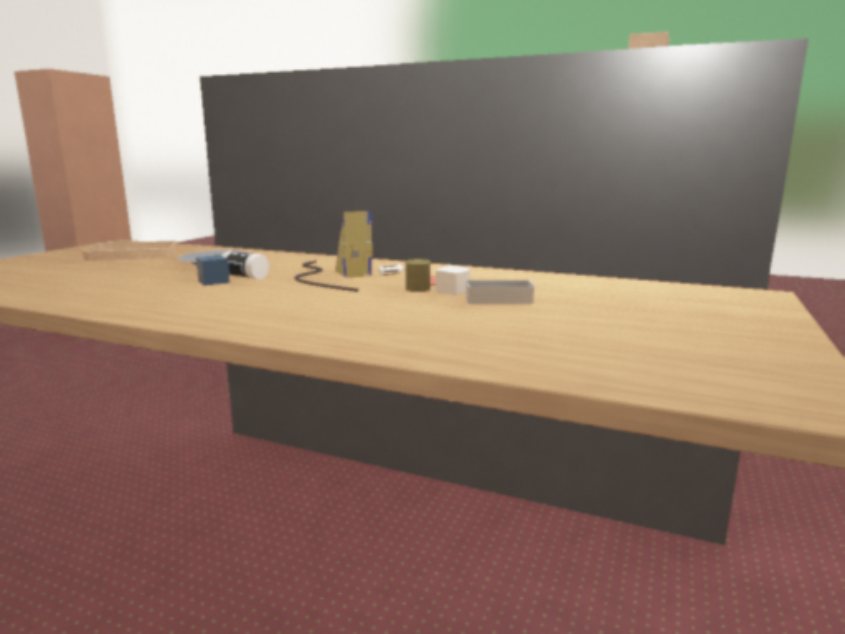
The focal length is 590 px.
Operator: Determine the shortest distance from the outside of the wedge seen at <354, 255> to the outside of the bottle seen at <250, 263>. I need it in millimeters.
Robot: 128
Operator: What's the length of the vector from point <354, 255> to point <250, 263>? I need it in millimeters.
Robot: 189
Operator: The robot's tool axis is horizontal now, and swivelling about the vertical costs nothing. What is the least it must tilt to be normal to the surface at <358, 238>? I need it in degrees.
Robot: 0
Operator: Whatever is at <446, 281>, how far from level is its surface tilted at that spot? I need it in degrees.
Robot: 89
